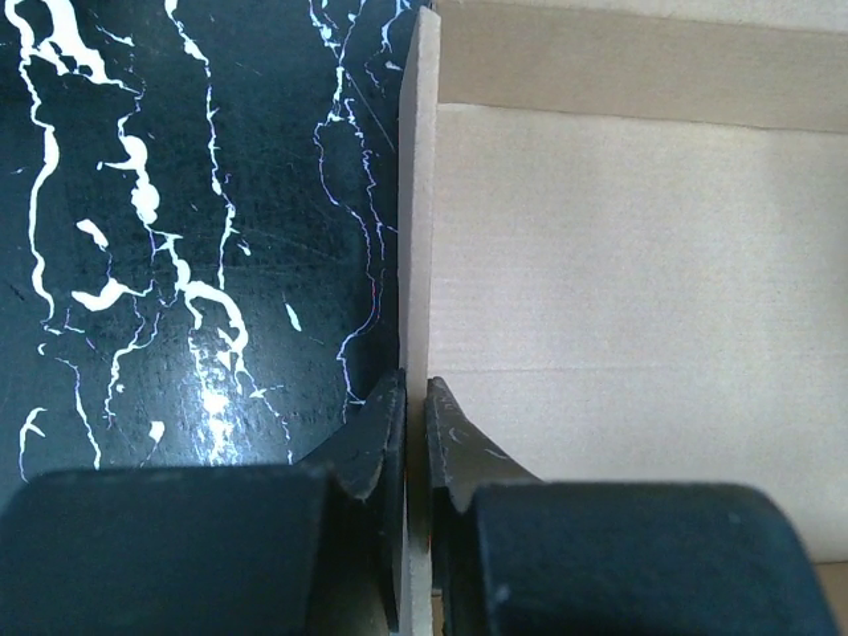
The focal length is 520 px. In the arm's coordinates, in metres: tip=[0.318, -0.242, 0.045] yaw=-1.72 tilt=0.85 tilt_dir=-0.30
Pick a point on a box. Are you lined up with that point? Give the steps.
Box: pixel (623, 228)
Going straight down, the gripper lands at: (403, 374)
Error right in the image ≈ 0.081 m
Error up in the image ≈ 0.055 m
Image right, in the arm's axes = (cos(yaw), sin(yaw)) = (cos(-1.72), sin(-1.72)) = (-0.149, -0.989)
Image up, in the arm's axes = (-sin(yaw), cos(yaw)) = (0.989, -0.149)
Move = error right × image right + error up × image up = 0.081 × (-0.149, -0.989) + 0.055 × (0.989, -0.149) = (0.042, -0.088) m
Target = tip + move = (0.318, -0.242) + (0.042, -0.088) = (0.360, -0.330) m
Length of the move = √(0.042² + (-0.088)²) = 0.098 m
Lined up (within 0.02 m)? 0.098 ≥ 0.02, so no
